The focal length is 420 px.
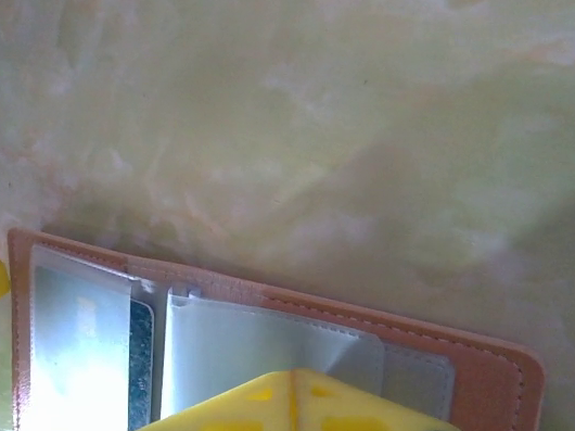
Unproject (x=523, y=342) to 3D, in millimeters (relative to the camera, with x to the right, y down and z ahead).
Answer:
(44, 23, 77)

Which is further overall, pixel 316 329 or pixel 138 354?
pixel 138 354

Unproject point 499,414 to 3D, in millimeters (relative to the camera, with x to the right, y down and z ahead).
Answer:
(40, 38, 79)

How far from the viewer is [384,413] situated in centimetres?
7.0

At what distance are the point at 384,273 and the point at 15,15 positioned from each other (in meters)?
0.150

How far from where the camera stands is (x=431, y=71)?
82 mm

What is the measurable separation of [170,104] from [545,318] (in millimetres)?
99

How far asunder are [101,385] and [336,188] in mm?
97

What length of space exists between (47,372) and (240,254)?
0.296ft

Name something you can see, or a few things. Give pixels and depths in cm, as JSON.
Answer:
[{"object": "card holder", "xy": [482, 370], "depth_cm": 8.0}]

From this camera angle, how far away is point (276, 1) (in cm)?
9.7

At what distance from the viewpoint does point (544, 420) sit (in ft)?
0.251

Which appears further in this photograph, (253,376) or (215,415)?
(253,376)

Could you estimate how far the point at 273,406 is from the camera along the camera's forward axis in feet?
0.239

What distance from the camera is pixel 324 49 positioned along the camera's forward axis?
0.302 feet

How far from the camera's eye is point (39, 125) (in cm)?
14.2

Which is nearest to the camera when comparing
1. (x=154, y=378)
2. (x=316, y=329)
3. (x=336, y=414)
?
(x=336, y=414)

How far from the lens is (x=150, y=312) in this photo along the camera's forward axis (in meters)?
0.115
